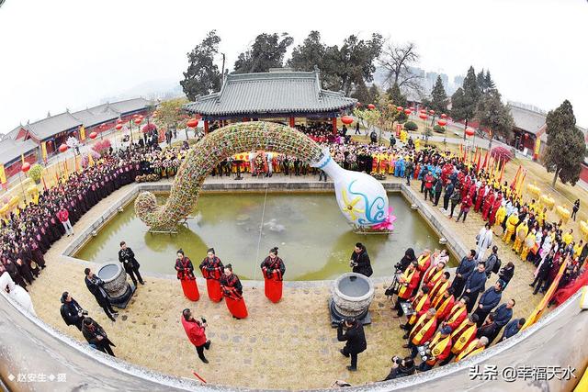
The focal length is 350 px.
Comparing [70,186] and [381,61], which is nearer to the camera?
[70,186]

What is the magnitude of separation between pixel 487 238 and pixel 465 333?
4464 millimetres

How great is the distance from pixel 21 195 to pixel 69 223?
8.52 meters

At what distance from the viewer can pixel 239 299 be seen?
25.8ft

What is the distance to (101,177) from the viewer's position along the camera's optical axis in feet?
50.1

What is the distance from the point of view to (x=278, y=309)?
8492 millimetres

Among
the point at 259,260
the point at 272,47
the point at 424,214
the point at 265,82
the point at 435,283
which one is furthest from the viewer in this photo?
the point at 272,47

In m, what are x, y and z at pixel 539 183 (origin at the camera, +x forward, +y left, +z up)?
(18.81, -13.04, 0.68)

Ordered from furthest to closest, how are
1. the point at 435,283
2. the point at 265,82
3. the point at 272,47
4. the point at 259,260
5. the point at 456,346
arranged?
the point at 272,47
the point at 265,82
the point at 259,260
the point at 435,283
the point at 456,346

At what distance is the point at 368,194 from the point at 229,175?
27.4ft

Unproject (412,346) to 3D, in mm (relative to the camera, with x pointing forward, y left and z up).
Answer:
(7168, -2406, -3047)

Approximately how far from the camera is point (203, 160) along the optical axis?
11.5 m

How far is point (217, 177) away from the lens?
17234mm

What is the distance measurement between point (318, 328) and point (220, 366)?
7.30 feet

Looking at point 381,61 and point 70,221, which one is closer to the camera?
point 70,221

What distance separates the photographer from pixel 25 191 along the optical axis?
18531 mm

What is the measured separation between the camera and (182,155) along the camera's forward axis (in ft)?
58.5

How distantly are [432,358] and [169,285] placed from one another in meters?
6.60

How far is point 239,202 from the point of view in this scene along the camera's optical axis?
50.1 feet

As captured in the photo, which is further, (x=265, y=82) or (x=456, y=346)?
(x=265, y=82)

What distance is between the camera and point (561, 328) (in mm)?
2223

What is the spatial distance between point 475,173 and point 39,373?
1538cm

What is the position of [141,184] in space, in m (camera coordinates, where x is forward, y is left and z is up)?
(16.55, 7.14, 0.51)
